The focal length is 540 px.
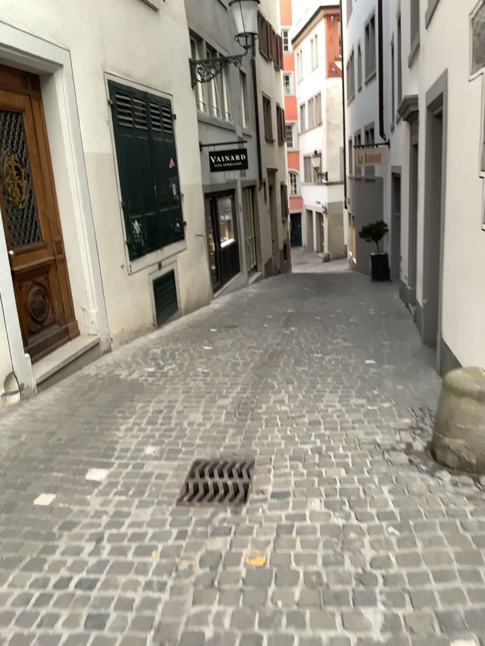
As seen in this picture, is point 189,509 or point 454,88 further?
point 454,88

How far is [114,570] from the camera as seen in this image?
231 centimetres

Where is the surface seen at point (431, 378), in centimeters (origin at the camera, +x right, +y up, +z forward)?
(151, -46, 435)

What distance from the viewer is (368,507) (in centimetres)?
259

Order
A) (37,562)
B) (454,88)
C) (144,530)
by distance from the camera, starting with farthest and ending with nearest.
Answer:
(454,88) → (144,530) → (37,562)

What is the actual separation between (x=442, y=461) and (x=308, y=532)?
880mm

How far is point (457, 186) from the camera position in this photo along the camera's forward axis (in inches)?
144

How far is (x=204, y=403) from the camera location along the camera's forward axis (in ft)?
13.7

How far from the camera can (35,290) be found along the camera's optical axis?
498 centimetres

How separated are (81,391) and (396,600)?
328 centimetres

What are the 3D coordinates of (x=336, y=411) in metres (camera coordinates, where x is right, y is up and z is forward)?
(0.65, -0.63, 3.81)

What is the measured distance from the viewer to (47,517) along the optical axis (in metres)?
2.73

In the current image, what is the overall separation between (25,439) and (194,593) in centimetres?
200

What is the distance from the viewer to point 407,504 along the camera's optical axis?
2.57 metres

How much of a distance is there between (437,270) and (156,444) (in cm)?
250

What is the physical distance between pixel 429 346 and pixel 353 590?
10.5 ft

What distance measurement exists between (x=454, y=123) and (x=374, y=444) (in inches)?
83.5

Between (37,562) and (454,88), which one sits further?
(454,88)

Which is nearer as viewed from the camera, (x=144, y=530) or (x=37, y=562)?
(x=37, y=562)

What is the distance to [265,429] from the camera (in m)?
3.63

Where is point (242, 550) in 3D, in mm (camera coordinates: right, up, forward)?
(-4, -1000, 2369)

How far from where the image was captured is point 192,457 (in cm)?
333

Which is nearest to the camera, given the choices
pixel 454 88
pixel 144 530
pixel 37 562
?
pixel 37 562
